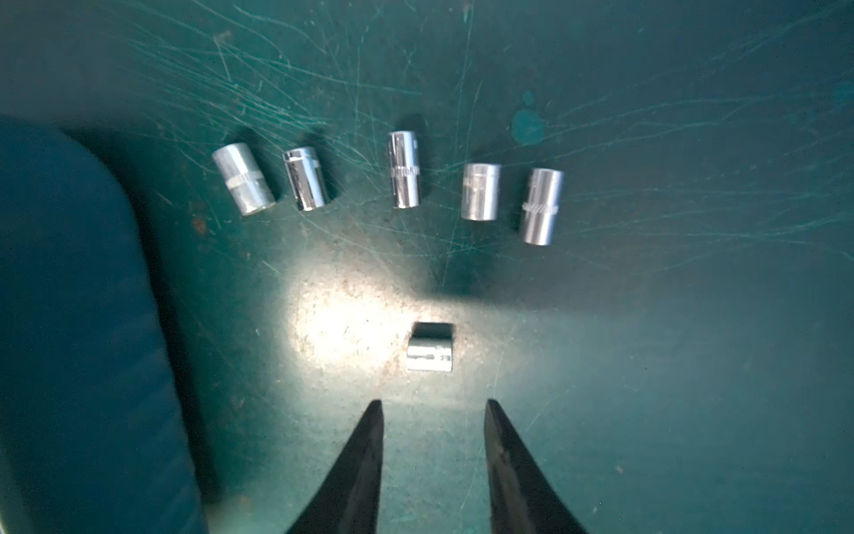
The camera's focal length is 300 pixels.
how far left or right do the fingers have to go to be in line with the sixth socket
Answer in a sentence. Compared with the fingertips, the sixth socket sits off to the side by 0.1 centimetres right.
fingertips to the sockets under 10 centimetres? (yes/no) yes
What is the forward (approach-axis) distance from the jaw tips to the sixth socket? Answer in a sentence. The along-axis distance from the fingertips to the sixth socket works out to 3.3 centimetres.
